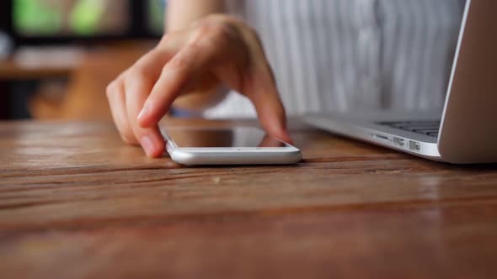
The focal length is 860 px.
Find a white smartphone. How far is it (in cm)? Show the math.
Pixel: (228, 146)
Edges: (168, 143), (301, 153)
Size in the image = √((301 − 168)² + (153 − 143)²) = 133 px
Real size ≈ 7.0 cm
Distance from the camera = focal length × real size ÷ size in the image = 860 × 7.0 ÷ 133 = 45.3 cm
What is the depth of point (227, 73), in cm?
58.4
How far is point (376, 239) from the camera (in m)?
0.326
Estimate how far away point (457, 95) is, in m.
0.408
